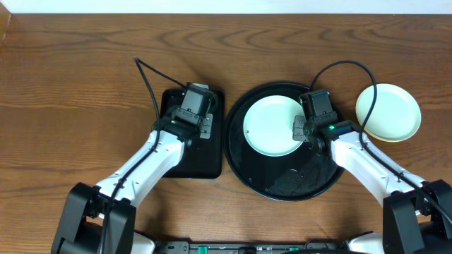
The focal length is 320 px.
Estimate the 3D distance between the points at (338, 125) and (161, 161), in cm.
35.3
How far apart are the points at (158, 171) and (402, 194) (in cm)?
36.8
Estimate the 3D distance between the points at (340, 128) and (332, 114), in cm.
5.8
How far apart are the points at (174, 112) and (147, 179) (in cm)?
30.3
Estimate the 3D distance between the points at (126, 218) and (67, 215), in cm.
8.6
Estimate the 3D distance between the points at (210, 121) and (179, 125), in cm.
17.7
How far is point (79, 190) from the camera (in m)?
0.44
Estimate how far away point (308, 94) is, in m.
0.69
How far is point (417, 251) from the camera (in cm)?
43.5
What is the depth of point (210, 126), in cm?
79.2
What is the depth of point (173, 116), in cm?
78.3
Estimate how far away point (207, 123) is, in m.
0.79
